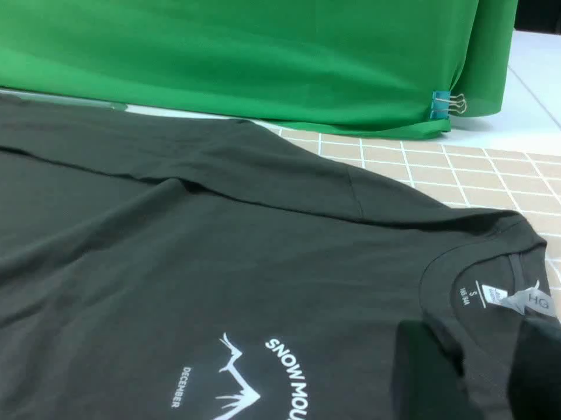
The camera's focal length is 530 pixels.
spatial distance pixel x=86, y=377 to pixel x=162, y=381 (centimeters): 4.2
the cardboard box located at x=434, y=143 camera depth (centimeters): cardboard box not found
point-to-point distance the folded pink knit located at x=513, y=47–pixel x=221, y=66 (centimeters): not in frame
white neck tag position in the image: x=529, y=300
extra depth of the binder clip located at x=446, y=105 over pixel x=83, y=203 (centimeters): 16.5
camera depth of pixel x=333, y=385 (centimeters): 30.3
